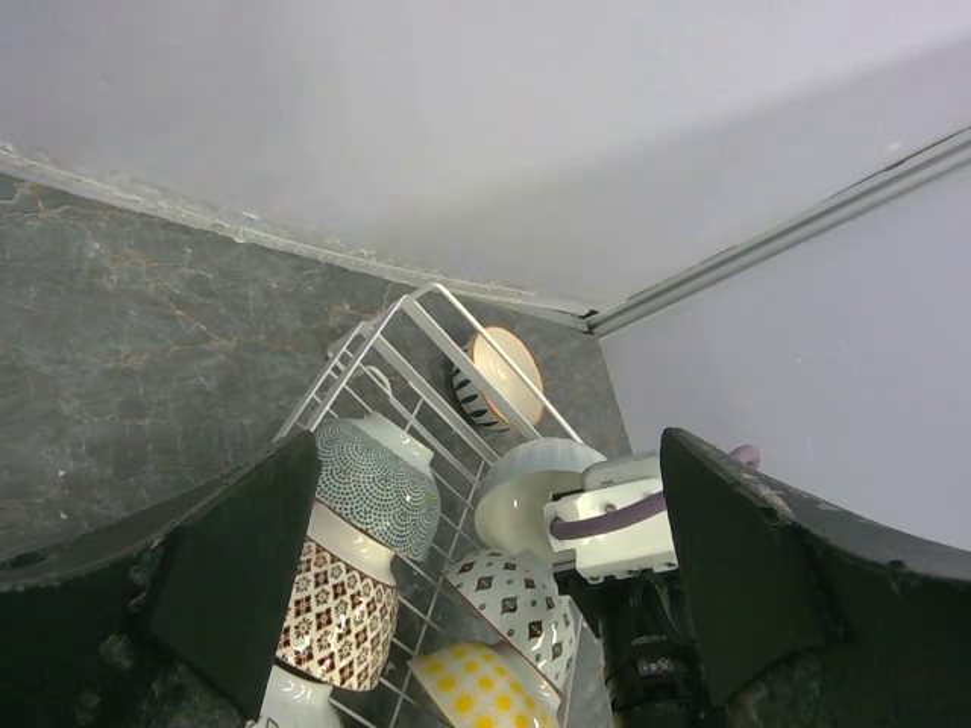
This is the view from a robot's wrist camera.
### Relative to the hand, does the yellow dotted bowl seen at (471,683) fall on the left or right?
Left!

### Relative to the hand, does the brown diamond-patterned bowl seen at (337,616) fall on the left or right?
Left!

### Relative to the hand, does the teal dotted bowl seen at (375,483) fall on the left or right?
Left!

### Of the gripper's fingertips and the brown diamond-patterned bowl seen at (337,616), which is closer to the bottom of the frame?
The brown diamond-patterned bowl seen at (337,616)

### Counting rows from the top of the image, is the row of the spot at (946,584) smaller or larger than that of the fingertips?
Larger

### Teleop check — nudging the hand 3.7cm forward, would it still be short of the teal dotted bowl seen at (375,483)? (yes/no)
Yes

